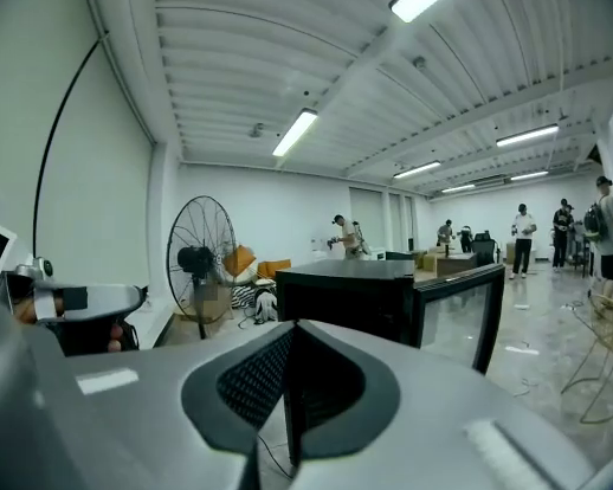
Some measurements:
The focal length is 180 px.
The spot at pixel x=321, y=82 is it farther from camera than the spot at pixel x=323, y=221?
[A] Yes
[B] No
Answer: [B] No
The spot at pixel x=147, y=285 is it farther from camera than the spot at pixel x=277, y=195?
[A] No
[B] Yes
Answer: [A] No
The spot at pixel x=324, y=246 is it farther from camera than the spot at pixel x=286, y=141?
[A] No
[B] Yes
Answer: [B] Yes
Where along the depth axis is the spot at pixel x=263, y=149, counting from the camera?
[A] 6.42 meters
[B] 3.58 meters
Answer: [B] 3.58 meters
